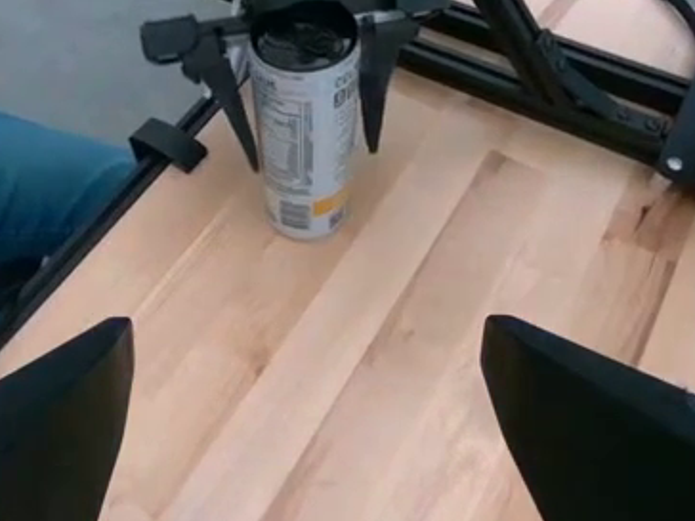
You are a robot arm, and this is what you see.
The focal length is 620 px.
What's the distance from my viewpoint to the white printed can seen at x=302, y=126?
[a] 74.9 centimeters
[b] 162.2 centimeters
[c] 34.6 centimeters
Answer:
[c]
